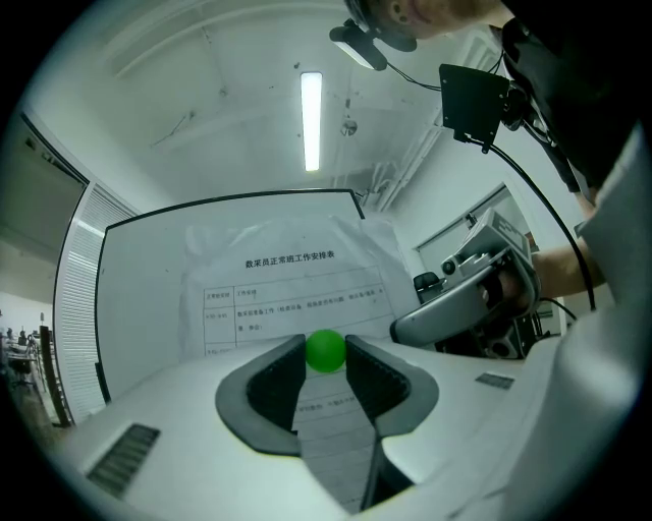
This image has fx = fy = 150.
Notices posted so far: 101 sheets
What is the direct line distance between the ceiling tube light @ (x=312, y=119) and the point at (x=455, y=220)? Answer in m. A rough figure will do. Tell me briefly.
My estimate is 2.6 meters.
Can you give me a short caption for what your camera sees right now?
Gripper at a printed notice on a whiteboard
What's the depth of the point at (x=458, y=236) in this frame? Answer in m. A rough figure will do. Tell me briefly.
Depth: 2.1 meters.
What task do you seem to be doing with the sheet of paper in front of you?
Putting up or taking down a paper notice
What depth does the camera see the point at (x=358, y=190) at? Answer in m. A rough figure will do. Tell me briefly.
The depth is 3.3 meters.
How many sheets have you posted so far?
101 sheets
What's the length of the vector from the point at (x=358, y=190) to the point at (x=364, y=370)? Answer in m. A rough figure will do. Tell me briefly.
~3.7 meters
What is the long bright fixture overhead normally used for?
It is normally used to light up the room.
